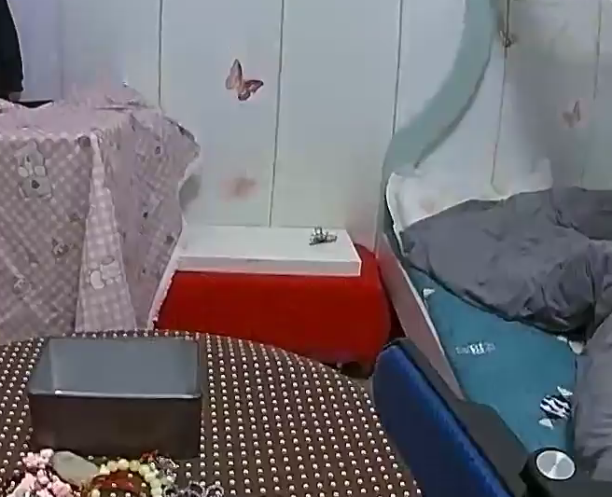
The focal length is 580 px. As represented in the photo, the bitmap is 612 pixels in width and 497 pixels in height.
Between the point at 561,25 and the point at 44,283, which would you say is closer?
the point at 44,283

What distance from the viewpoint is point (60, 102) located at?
1.630 metres

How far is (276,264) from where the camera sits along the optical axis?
172.4cm

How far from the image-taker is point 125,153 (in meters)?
1.314

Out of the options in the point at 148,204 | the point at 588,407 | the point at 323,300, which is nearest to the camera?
the point at 588,407

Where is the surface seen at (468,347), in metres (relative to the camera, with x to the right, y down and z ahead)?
(0.367, 0.218, 1.233)

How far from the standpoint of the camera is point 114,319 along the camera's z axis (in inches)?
46.50

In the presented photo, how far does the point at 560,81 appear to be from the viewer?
74.37 inches

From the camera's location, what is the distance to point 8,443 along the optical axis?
0.439 m

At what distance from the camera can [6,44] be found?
149.8 centimetres

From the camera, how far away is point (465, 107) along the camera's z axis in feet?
6.183

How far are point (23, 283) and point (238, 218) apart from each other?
89.0 centimetres

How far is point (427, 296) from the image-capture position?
148.3cm

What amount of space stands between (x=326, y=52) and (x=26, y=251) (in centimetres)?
113.5

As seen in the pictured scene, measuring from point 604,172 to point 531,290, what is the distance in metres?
0.998

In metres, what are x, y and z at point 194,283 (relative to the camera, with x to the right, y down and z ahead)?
(-0.322, 0.101, 1.664)

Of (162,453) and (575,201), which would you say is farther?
(575,201)

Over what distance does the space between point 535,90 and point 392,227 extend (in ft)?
2.367

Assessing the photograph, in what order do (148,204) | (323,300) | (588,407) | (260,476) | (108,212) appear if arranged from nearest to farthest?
1. (260,476)
2. (588,407)
3. (108,212)
4. (148,204)
5. (323,300)

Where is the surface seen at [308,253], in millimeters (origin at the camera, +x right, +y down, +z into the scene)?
(8, 14, 1786)

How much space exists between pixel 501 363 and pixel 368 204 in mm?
937

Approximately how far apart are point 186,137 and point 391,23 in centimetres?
77.2

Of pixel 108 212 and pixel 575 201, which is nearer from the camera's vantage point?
pixel 108 212
